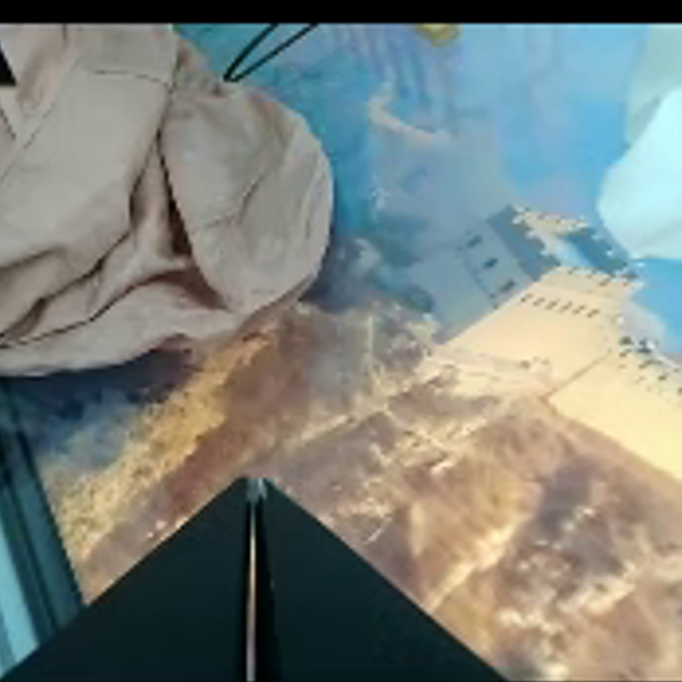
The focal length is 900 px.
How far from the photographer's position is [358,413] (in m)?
0.504

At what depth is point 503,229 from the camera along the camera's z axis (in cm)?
56.2

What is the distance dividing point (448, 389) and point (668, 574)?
145mm

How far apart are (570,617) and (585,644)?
1.4 cm

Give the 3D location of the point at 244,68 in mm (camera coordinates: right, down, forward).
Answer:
(-79, -221, 741)

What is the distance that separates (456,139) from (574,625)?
33.9cm

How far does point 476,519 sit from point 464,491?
0.053 ft

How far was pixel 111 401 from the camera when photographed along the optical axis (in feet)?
1.841

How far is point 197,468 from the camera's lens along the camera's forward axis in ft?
1.675

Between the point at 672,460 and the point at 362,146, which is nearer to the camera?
the point at 672,460

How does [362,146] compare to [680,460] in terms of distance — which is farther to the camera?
[362,146]

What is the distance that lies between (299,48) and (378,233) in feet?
0.748

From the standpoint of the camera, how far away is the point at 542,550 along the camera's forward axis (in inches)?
16.91

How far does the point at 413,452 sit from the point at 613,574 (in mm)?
115

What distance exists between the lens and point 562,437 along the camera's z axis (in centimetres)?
46.4

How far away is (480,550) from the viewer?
0.436 metres

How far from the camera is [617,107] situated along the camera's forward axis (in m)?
0.593

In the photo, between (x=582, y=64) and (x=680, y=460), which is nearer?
(x=680, y=460)

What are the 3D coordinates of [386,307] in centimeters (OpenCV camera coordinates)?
(2.7, -2.0, 54.7)

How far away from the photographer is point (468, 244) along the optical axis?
1.843 ft

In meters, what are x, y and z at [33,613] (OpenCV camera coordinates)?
(-0.171, 0.152, 0.481)
